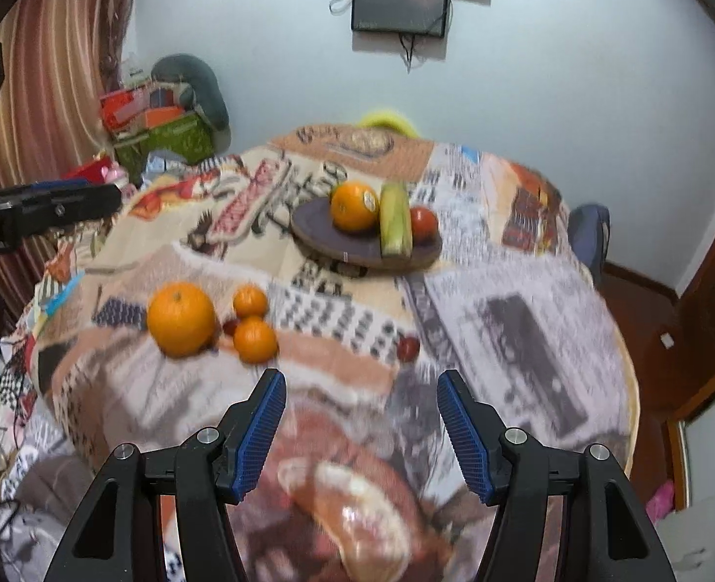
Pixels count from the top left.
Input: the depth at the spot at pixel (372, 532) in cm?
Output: 14.1 centimetres
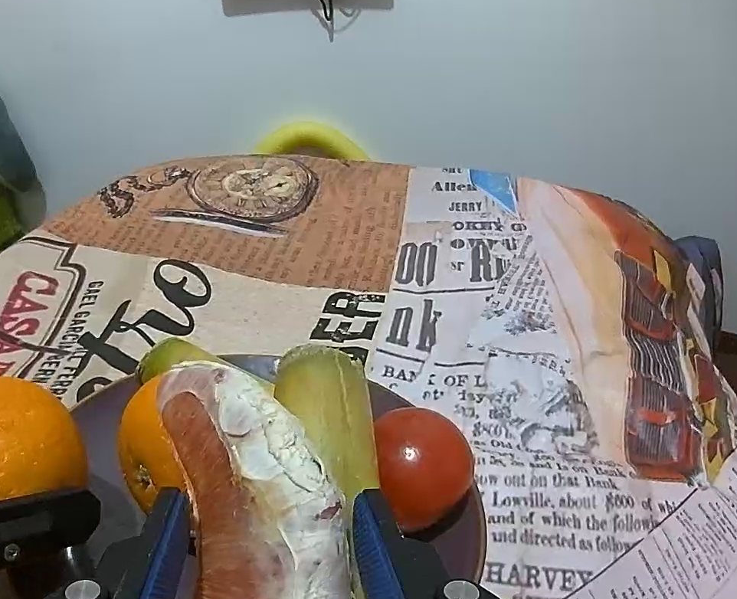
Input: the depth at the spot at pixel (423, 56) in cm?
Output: 105.2 centimetres
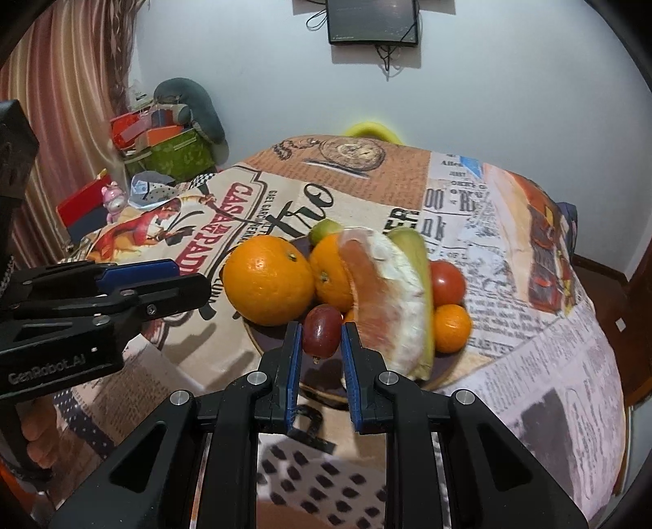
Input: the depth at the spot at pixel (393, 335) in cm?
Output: 12.4 centimetres
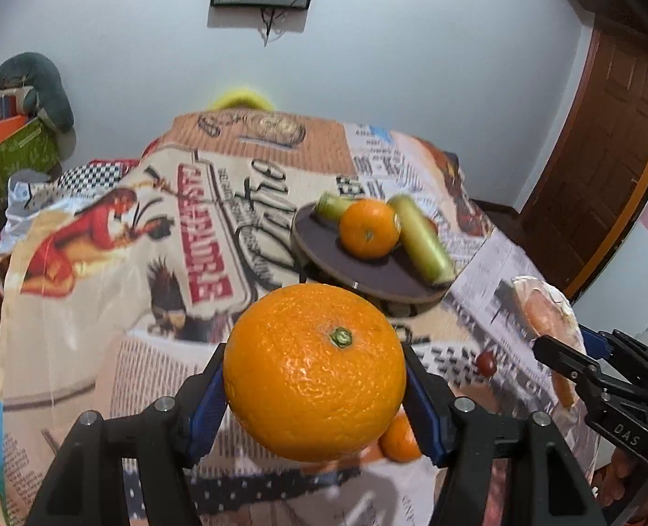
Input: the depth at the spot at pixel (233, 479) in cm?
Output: 13.4 centimetres
